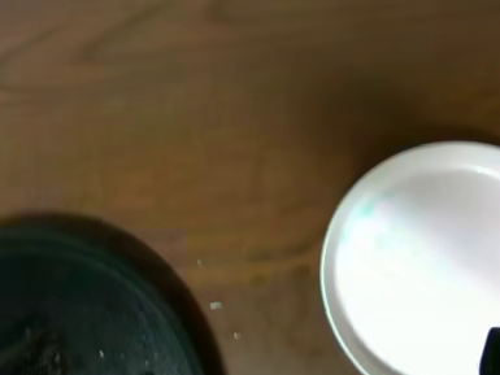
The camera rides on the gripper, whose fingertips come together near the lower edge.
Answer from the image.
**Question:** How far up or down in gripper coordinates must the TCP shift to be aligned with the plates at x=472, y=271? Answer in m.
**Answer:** 0.096 metres down

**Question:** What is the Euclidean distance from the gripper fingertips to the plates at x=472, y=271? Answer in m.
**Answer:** about 0.260 metres

